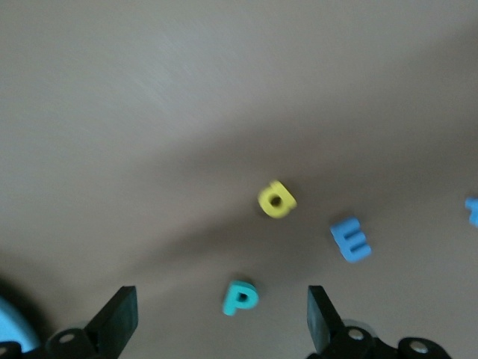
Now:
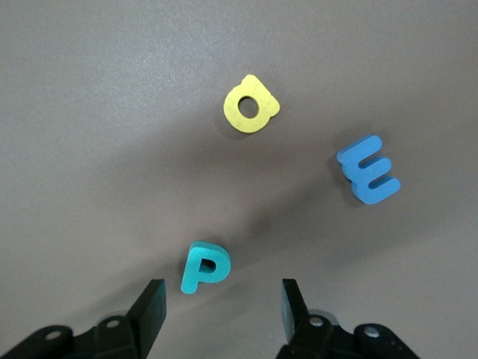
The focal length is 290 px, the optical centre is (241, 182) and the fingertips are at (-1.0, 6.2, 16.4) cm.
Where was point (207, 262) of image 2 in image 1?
[241, 294]
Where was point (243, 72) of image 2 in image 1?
[270, 177]
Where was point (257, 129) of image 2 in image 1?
[282, 216]
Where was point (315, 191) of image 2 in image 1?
[315, 250]
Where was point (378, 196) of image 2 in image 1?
[356, 257]
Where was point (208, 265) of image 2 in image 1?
[242, 296]
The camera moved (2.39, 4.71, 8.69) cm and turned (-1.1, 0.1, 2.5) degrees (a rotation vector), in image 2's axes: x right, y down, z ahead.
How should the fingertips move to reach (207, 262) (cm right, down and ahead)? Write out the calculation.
Match in image 1: (241, 294)
Lens distortion: small
Corrected for the turn = (241, 294) rotated by (1.1, -0.1, -2.5) degrees = (245, 288)
Disparity in x = 245 - 207 = 38 px
Pixels from centre = 245 - 241 = 4 px
Depth = (focal length * move right - pixels from centre * move ahead) / disparity = (290 * 2.39 - 4 * 8.69) / 38 = (693.1 - 34.76) / 38 = 658.34 / 38 = 17.3 cm
Right of the camera = (x - centre x) * depth / focal length = (207 - 241) * 17.3 / 290 = -2.0 cm
Down from the camera = (y - centre y) * depth / focal length = (262 - 182) * 17.3 / 290 = 4.8 cm
Offset = (right, down, depth) - fingertips = (-2.0, 4.8, 17.3) - (-1.0, 6.2, 16.4) = (-1.0, -1.4, 0.9) cm
Is that point where the fingertips would close? maybe
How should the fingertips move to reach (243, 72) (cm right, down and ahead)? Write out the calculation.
Match in image 1: (270, 177)
Lens distortion: small
Corrected for the turn = (270, 177) rotated by (1.1, -0.1, -2.5) degrees = (269, 170)
Disparity in y = 170 - 72 = 98 px
Pixels from centre = 170 - 182 = -12 px
Depth = (focal length * move down - pixels from centre * move ahead) / disparity = (290 * 4.71 - (-12) * 8.69) / 98 = (1365.9 - (-104.28)) / 98 = 1470.18 / 98 = 15.0 cm
Right of the camera = (x - centre x) * depth / focal length = (243 - 241) * 15.0 / 290 = 0.1 cm
Down from the camera = (y - centre y) * depth / focal length = (72 - 182) * 15.0 / 290 = -5.7 cm
Offset = (right, down, depth) - fingertips = (0.1, -5.7, 15.0) - (-1.0, 6.2, 16.4) = (1.1, -11.9, -1.4) cm
Is that point where the fingertips would close? no
